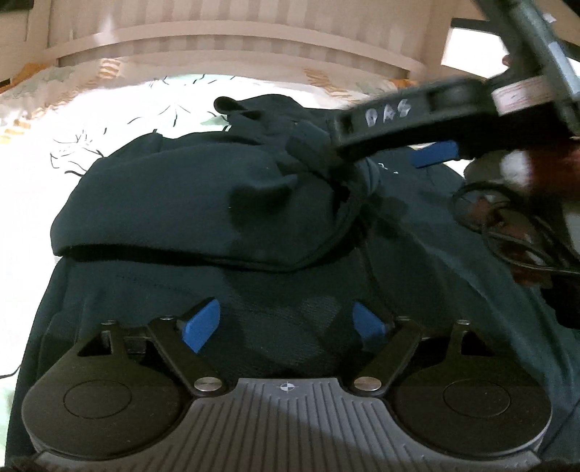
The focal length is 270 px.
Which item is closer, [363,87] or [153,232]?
[153,232]

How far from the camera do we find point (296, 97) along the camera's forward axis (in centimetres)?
52.1

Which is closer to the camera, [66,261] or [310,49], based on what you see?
[66,261]

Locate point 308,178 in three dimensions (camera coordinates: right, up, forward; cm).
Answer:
(1.6, 4.8, 19.4)

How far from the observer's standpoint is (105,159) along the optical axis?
0.731 feet

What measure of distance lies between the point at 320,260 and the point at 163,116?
1.355 feet

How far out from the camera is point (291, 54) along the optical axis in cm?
92.9

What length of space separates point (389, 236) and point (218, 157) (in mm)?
141

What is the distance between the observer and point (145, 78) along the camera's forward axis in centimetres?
67.1

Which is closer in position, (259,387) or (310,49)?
(259,387)

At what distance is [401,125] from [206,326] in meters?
0.13

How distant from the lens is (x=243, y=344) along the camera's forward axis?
0.12 meters

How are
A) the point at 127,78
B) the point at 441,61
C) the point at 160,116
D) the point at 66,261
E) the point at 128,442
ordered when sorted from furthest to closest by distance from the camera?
the point at 441,61, the point at 127,78, the point at 160,116, the point at 66,261, the point at 128,442

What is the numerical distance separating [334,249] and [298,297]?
0.04m

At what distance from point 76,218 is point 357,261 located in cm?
18.7

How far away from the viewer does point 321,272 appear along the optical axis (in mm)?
158

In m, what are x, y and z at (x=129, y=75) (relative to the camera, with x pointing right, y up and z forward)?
(-0.568, 0.606, 0.714)

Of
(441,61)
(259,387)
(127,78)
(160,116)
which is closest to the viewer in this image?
(259,387)

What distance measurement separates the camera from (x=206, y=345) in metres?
0.11

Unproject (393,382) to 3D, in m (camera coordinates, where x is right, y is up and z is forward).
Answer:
(0.029, -0.037, 0.061)

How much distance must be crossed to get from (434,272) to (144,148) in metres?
0.29

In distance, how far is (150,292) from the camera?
128 millimetres

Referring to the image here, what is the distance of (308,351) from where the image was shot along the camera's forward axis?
0.12m
